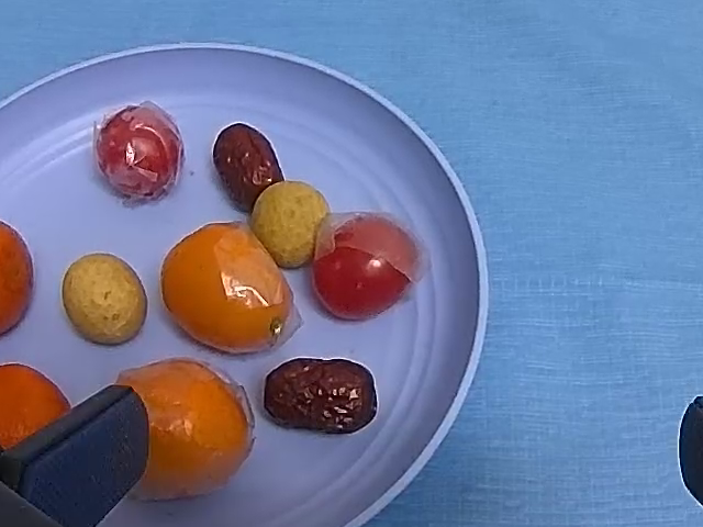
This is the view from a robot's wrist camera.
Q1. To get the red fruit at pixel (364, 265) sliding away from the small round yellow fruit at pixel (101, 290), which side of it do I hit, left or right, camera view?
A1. left

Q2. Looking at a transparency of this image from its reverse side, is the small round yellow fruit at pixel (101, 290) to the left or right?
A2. right

